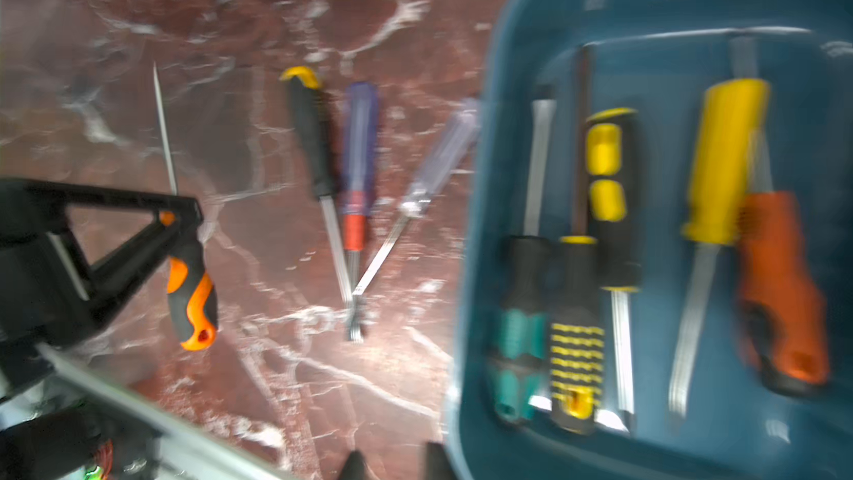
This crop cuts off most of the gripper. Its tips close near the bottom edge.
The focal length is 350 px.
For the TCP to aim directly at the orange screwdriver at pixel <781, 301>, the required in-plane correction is 16.6 centimeters right and 0.8 centimeters up.
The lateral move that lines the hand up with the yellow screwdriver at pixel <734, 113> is 15.1 centimeters right.
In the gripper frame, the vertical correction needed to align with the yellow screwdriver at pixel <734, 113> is 7.5 centimeters up.
